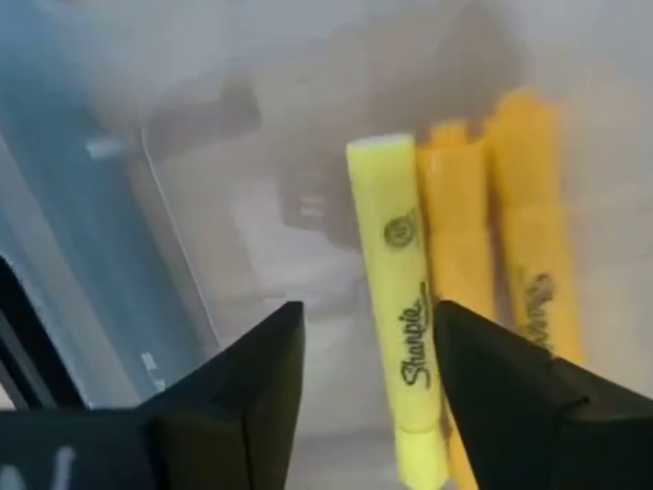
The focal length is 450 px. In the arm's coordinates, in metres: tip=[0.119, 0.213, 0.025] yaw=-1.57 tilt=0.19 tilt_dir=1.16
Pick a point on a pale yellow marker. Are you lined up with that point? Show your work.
Pale yellow marker: at (391, 305)
Spot straight below the gripper: (380, 295)
Error right in the image ~ 0.003 m
Error up in the image ~ -0.002 m
Image right, in the arm's axes = (cos(yaw), sin(yaw)) = (cos(-1.57), sin(-1.57)) = (0.001, -1.000)
Image up, in the arm's axes = (-sin(yaw), cos(yaw)) = (1.000, 0.001)
Move = error right * image right + error up * image up = 0.003 * (0.001, -1.000) + (-0.002) * (1.000, 0.001) = (-0.002, -0.003) m
New position = tip + move = (0.119, 0.213) + (-0.002, -0.003) = (0.117, 0.210) m
Length of the move = sqrt((-0.002)**2 + (-0.003)**2) = 0.004 m
Lined up (within 0.02 m)? 0.004 < 0.02, so yes
